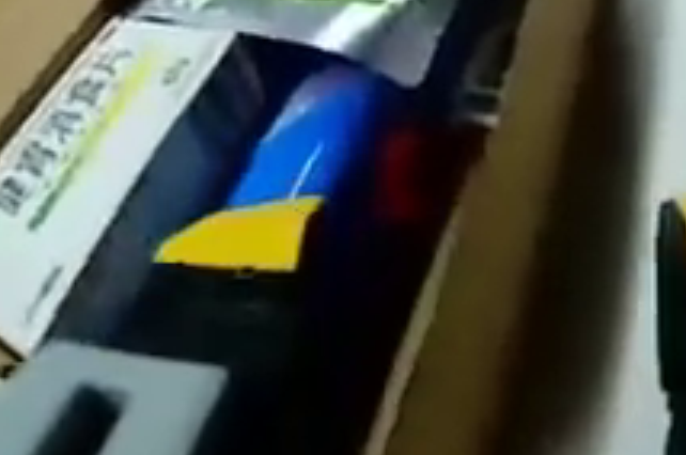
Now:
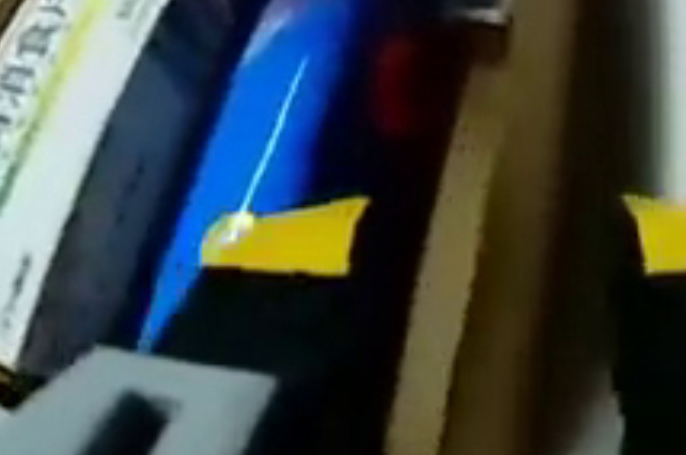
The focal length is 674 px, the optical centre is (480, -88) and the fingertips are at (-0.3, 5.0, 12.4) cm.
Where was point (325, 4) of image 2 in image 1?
[345, 96]
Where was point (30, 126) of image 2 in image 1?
[73, 162]
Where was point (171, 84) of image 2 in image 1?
[200, 146]
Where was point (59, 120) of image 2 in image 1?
[100, 160]
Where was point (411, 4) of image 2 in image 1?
[420, 104]
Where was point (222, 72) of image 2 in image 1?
[249, 142]
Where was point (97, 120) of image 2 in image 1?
[135, 165]
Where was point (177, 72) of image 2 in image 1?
[207, 136]
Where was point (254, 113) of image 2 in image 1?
[272, 180]
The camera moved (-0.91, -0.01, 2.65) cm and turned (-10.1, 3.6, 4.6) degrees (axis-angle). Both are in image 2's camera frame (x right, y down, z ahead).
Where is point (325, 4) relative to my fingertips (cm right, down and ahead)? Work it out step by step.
Same point in image 1: (345, 96)
Lens distortion: too large to triangulate
Depth by eye ≈ 18.2 cm
Right of the camera ≈ -4.3 cm
Down from the camera ≈ 2.6 cm
Offset = (right, down, depth) - fingertips = (-4.3, 2.6, 18.2) - (-0.3, 5.0, 12.4) = (-4.0, -2.4, 5.8) cm
If I closed now, would that point be between the fingertips? no
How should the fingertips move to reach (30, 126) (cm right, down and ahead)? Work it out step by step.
Same point in image 1: (73, 162)
Lens distortion: too large to triangulate
Depth by eye ≈ 13.1 cm
Right of the camera ≈ -10.9 cm
Down from the camera ≈ 5.2 cm
Offset = (right, down, depth) - fingertips = (-10.9, 5.2, 13.1) - (-0.3, 5.0, 12.4) = (-10.6, 0.2, 0.7) cm
If I closed now, would that point be between the fingertips? no
